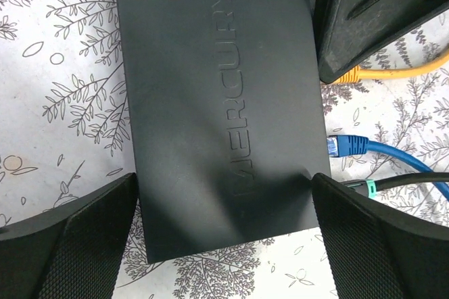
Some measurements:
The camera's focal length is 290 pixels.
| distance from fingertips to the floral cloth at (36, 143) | 3.7 inches |
